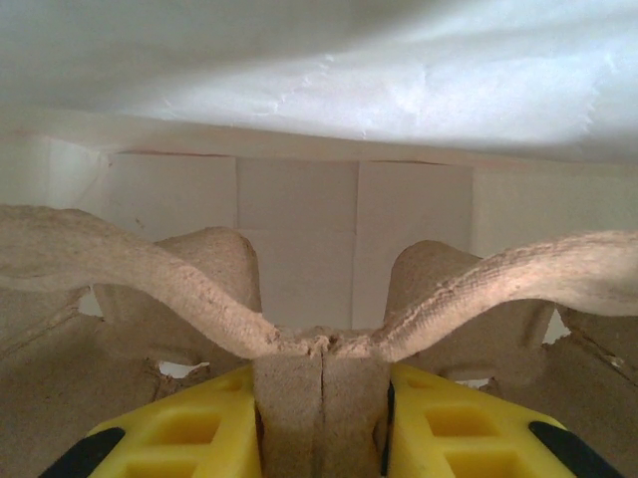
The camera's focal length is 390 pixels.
Prompt: Ranking the spot at pixel <321, 213> and the brown pulp cup carrier near <199, 289> by distance from the camera, which comes out farther?
A. the brown pulp cup carrier near <199, 289> B. the spot at pixel <321, 213>
Response: B

Prompt: The brown pulp cup carrier near <199, 289> from the spot at pixel <321, 213>, distance?
A. 347 millimetres B. 163 millimetres C. 77 millimetres D. 740 millimetres
Response: B

Prompt: At what distance from the camera does the spot at pixel <578, 380> appear?
A. 331 millimetres B. 114 millimetres C. 67 millimetres D. 194 millimetres
Response: B

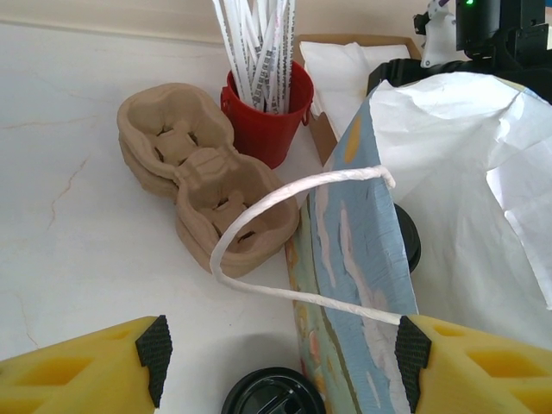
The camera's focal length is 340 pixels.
Prompt: Ranking the pulp cup carriers near <199, 185> and the spot at pixel <398, 103> by distance from the camera, which comes out farther?
A. the spot at pixel <398, 103> B. the pulp cup carriers near <199, 185>
Response: B

Prompt: The spot at pixel <492, 355> from the pulp cup carriers near <199, 185>, distance?
A. 293 millimetres B. 140 millimetres
Response: A

Prompt: At what distance from the camera does the spot at pixel <418, 370> appear?
A. 123 millimetres B. 80 millimetres
Response: B

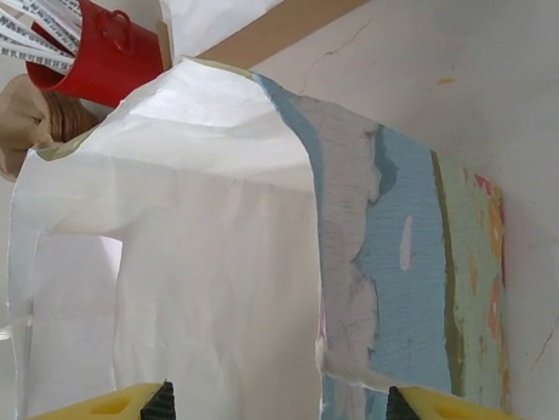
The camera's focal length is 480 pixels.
Prompt: Ranking the spot at pixel <375, 79> and the spot at pixel <130, 410> by distance from the camera, which comes out farther?
A. the spot at pixel <130, 410> B. the spot at pixel <375, 79>
Response: B

Prompt: The spot at pixel <113, 67> from the spot at pixel <532, 189>, distance?
A. 582 millimetres B. 375 millimetres
Response: B

Prompt: At what distance from the camera does the spot at pixel <511, 327> appear?
A. 149 millimetres B. 1401 millimetres C. 663 millimetres D. 314 millimetres
Response: D

